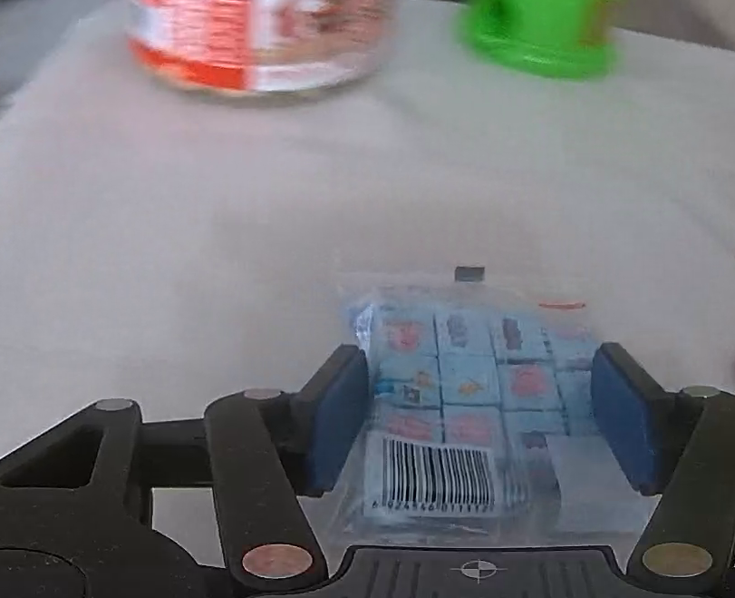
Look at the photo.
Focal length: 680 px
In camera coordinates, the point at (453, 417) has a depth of 14.0 cm.
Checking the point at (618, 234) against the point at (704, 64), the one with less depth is the point at (618, 234).
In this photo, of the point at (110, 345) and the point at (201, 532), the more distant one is the point at (110, 345).
